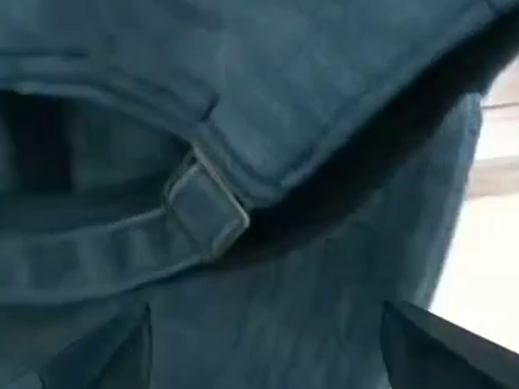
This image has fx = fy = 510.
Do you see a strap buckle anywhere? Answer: Yes
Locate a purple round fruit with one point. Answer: I can't tell, because I don't see any purple round fruit.
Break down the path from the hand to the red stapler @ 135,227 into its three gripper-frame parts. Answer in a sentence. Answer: The camera can't see the red stapler from here.
